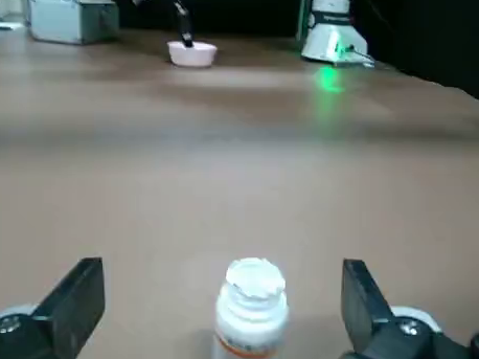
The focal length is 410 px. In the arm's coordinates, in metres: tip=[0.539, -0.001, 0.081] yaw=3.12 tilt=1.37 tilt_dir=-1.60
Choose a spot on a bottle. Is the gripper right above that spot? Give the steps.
Bottle: at (249, 328)
Going straight down, the gripper lands: below the image
Offset right in the image ≈ 0.012 m
Offset up in the image ≈ 0.011 m
Image right, in the arm's axes = (cos(yaw), sin(yaw)) = (cos(3.12), sin(3.12)) = (-1.000, 0.022)
Image up, in the arm's axes = (-sin(yaw), cos(yaw)) = (-0.022, -1.000)
Move = offset right * image right + offset up * image up = 0.012 * (-1.000, 0.022) + 0.011 * (-0.022, -1.000) = (-0.012, -0.011) m
Goal = tip + move = (0.539, -0.001) + (-0.012, -0.011) = (0.527, -0.012) m
Distance to move = sqrt((-0.012)^2 + (-0.011)^2) = 0.016 m
Lined up (within 0.02 m)? 0.016 < 0.02, so yes
